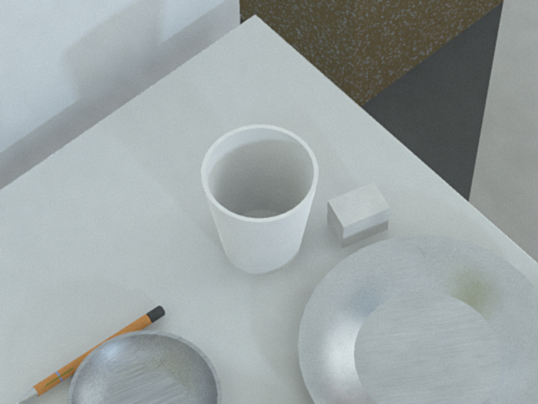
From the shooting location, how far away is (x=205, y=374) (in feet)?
3.637

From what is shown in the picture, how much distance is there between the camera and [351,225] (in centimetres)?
116.0

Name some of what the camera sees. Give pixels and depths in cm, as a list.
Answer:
- cup (260, 188): 117.7 cm

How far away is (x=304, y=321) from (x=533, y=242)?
83.1 cm

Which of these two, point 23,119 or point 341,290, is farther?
point 23,119

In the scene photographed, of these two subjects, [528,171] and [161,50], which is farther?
[528,171]

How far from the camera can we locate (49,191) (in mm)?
1211

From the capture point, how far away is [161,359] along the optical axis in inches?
44.23

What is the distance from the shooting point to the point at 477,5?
2.442 meters

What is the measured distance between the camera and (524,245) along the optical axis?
1.927 m

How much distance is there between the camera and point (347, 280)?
3.768 ft

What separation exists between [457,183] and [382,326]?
3.937 feet

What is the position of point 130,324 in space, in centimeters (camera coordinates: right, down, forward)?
(-9.9, 8.7, 113.9)

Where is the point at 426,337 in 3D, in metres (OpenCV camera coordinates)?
(0.112, 0.096, 1.135)

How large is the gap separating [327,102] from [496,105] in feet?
1.881

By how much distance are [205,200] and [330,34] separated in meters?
1.108

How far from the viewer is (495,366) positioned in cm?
112.2

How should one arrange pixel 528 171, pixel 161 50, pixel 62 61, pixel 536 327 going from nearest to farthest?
pixel 536 327 < pixel 62 61 < pixel 161 50 < pixel 528 171
